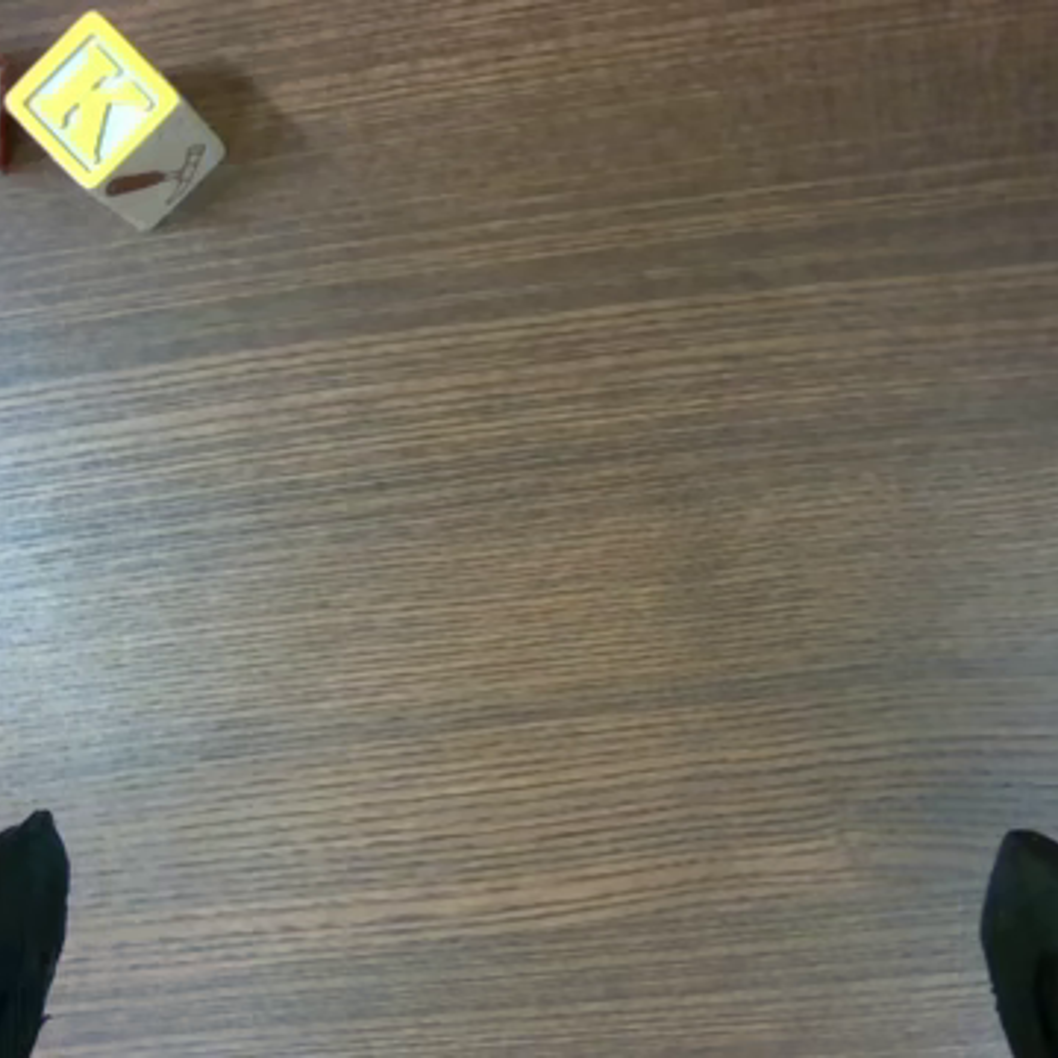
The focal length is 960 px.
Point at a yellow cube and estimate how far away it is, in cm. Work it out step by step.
Pixel: (119, 130)
Endpoints: (69, 171), (162, 78)
Size in the image = sqrt((162 - 69)^2 + (171 - 78)^2) = 132 px
Actual size: about 3.0 cm
Distance from the camera = focal length * actual size / size in the image = 960 * 3.0 / 132 = 21.8 cm
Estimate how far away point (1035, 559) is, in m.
0.234
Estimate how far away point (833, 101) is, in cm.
23.6
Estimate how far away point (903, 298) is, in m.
0.235
